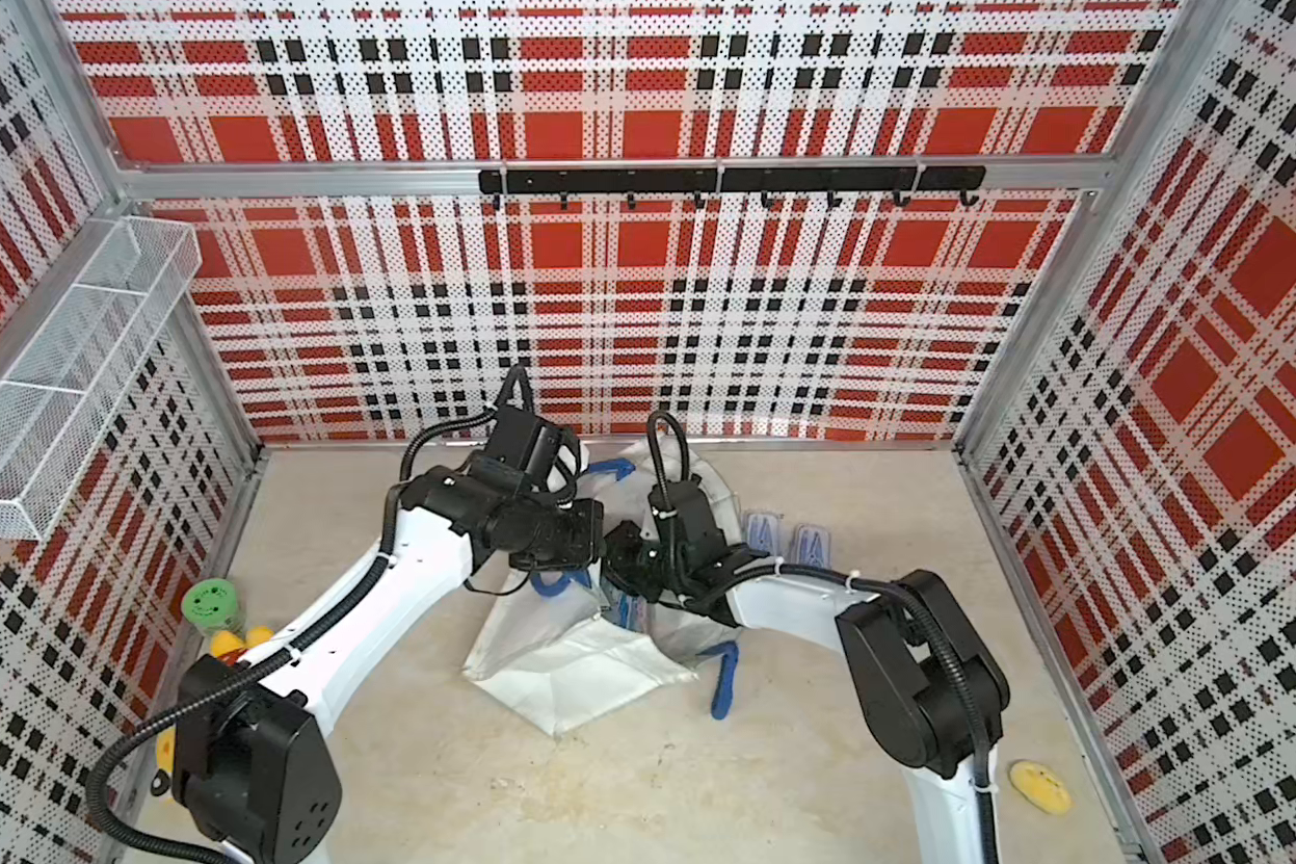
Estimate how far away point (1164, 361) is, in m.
0.864
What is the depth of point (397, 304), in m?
1.079
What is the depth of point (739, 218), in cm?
98.2
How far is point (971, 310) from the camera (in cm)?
108.4
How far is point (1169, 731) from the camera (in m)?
0.862
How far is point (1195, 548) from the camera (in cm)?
82.0
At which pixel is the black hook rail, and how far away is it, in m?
(630, 182), 0.885 m
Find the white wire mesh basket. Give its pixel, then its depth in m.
(6, 474), 0.695 m
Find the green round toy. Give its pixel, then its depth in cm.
(211, 603), 99.5 cm
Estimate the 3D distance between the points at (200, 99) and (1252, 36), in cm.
109.2
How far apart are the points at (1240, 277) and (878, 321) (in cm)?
41.6
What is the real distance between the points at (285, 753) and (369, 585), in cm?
12.7
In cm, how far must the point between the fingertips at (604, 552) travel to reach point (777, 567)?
20.7
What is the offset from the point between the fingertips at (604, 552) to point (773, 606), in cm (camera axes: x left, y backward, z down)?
-15.0, 14.2, 4.3
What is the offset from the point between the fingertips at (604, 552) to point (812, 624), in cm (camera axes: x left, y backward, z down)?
-17.2, 18.8, 5.3
